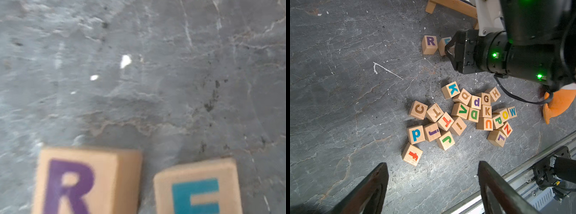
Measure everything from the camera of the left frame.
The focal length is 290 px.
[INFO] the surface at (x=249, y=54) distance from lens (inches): 5
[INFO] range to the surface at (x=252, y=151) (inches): 5
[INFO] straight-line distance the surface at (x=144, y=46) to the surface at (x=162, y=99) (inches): 1
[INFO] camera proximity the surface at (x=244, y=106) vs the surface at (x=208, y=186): surface at (x=208, y=186)
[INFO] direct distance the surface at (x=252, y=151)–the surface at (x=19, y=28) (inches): 5
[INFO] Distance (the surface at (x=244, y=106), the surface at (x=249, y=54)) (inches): 1
